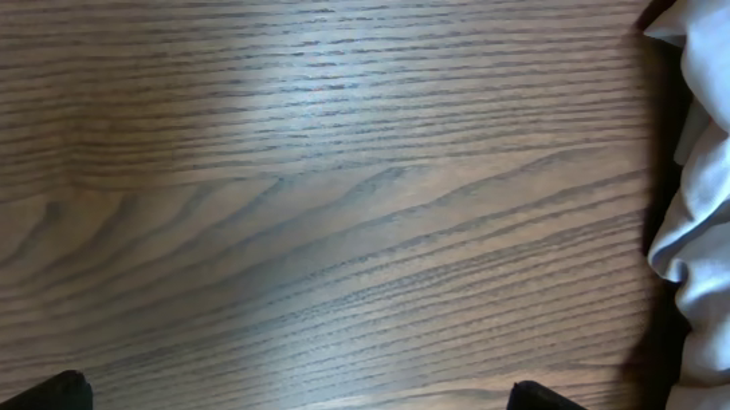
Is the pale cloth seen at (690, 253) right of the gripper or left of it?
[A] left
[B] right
B
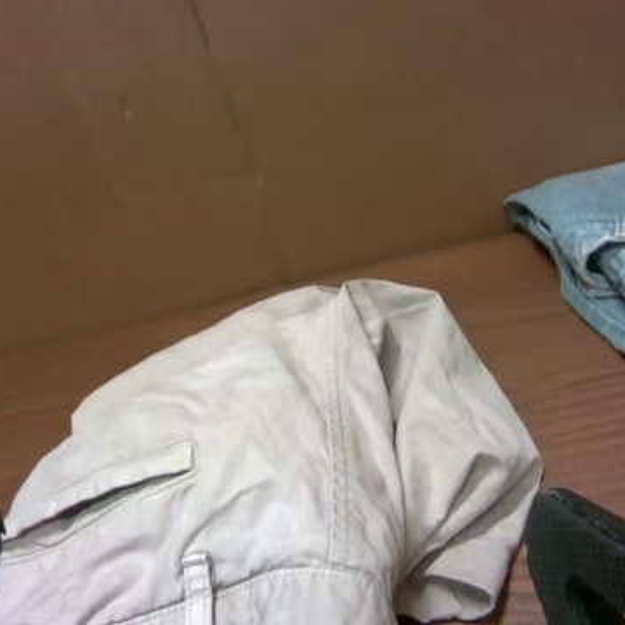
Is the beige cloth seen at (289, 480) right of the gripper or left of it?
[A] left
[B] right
B
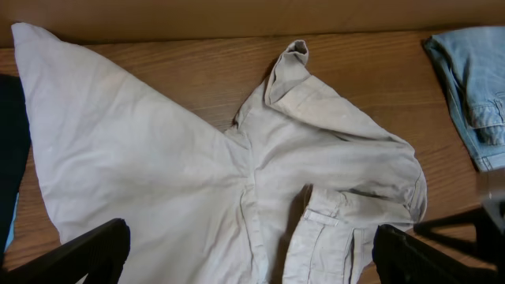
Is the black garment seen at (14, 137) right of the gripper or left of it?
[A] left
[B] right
A
